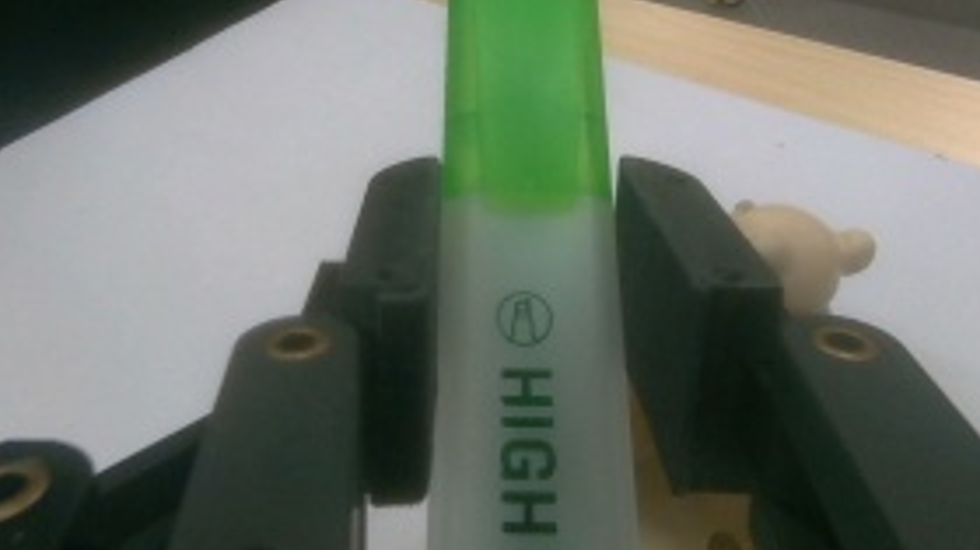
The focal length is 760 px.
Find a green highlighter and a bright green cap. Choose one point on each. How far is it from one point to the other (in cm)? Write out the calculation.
Green highlighter: pixel (530, 520), depth ≈ 7.2 cm
Bright green cap: pixel (526, 159), depth ≈ 8.8 cm
Offset in the image plane ≈ 3.4 cm
Depth offset = 8.8 - 7.2 = 1.6 cm
Distance = √(offset in the image plane² + depth offset²) = √(3.4² + 1.6²) = 3.8 cm
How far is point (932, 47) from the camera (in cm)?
157.2
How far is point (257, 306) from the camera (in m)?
0.297
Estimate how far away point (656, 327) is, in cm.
8.3
